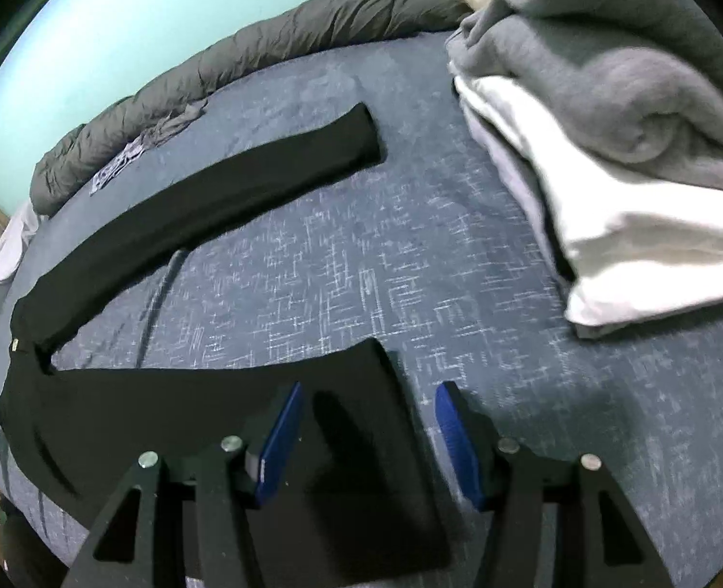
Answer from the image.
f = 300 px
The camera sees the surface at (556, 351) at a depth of 13.5 centimetres.
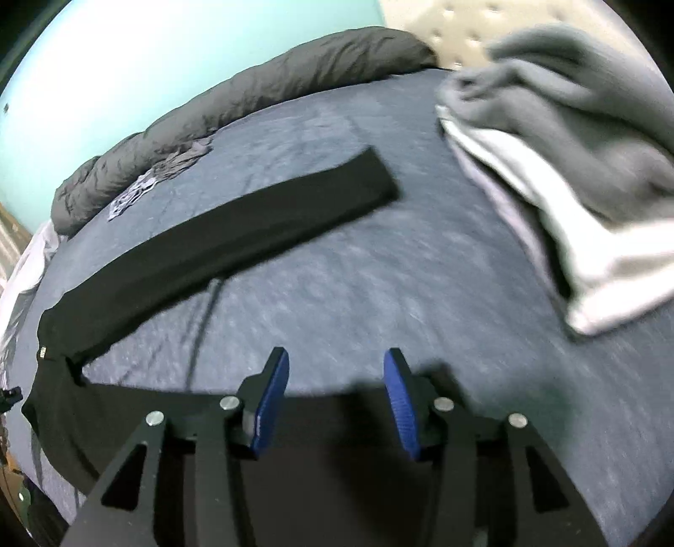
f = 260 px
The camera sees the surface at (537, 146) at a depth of 11.7 centimetres.
